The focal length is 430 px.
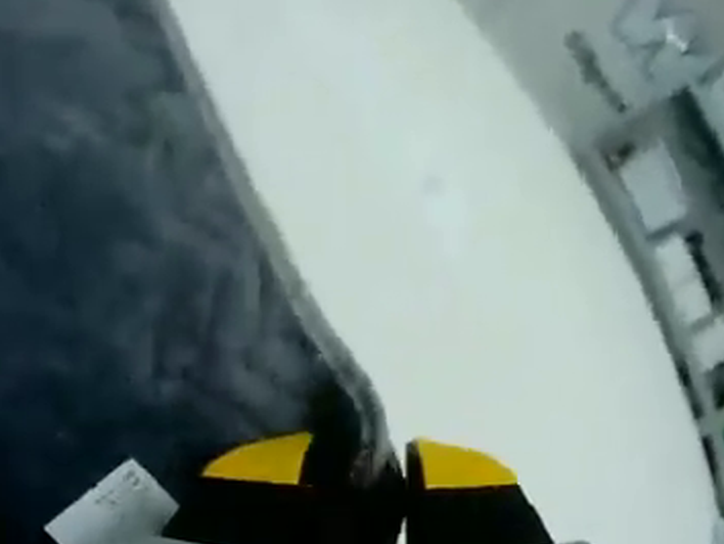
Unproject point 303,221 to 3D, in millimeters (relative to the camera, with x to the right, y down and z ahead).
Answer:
(-24, -20, 175)

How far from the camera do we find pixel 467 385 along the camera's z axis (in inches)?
8.03

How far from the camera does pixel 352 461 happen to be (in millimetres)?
104

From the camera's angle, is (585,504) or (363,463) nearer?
(363,463)

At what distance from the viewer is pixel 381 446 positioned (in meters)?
0.108

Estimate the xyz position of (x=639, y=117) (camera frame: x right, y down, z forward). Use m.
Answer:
(1.523, -0.807, 1.911)

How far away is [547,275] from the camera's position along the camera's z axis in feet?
1.131

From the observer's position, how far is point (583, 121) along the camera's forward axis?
2127 mm

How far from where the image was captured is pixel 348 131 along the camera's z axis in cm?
22.8

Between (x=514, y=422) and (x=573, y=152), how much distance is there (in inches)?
95.19

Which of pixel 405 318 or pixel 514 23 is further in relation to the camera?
pixel 514 23

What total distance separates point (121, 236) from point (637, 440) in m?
0.474

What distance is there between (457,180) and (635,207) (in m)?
1.962

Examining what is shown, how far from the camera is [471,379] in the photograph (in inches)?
8.18

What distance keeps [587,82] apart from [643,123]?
0.390m

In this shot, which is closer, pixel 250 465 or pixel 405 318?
pixel 250 465

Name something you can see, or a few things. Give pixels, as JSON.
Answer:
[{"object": "white care label", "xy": [111, 510]}]

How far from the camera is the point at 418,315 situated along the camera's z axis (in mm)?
200
